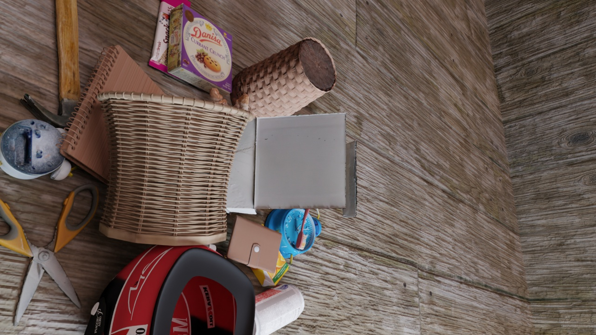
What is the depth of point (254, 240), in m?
0.846
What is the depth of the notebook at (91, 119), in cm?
71.4
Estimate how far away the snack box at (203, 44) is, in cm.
89.3
